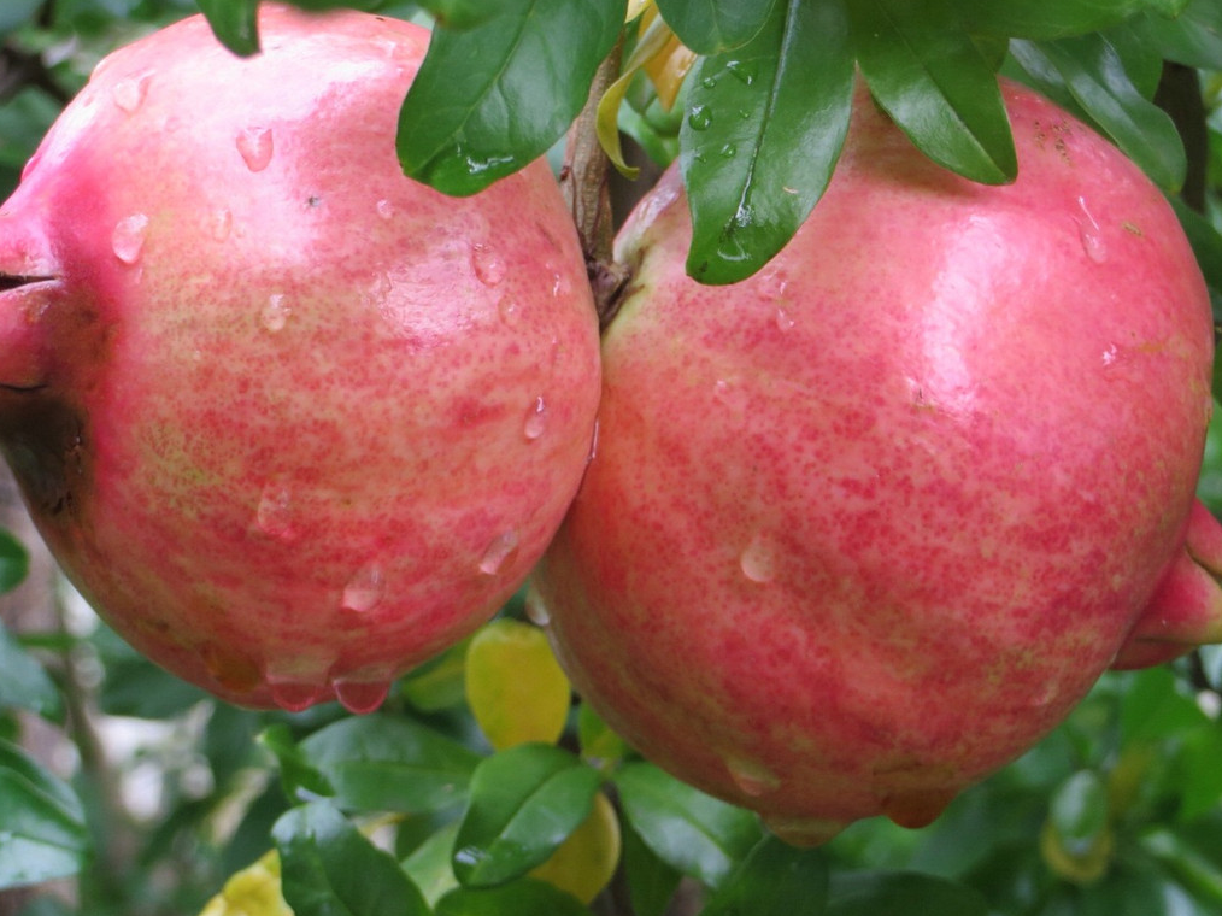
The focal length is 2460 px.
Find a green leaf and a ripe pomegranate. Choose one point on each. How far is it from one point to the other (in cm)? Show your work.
Green leaf: at (767, 129), depth: about 27.7 cm
Ripe pomegranate: at (894, 477), depth: about 28.1 cm
Difference across the image: about 4.2 cm
Depth difference = 28.1 - 27.7 = 0.4 cm
Distance = sqrt(difference across the image^2 + depth difference^2) = sqrt(4.2^2 + 0.4^2) = 4.2 cm
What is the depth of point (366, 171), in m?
0.275
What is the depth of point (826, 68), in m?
0.282
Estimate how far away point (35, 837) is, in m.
0.348
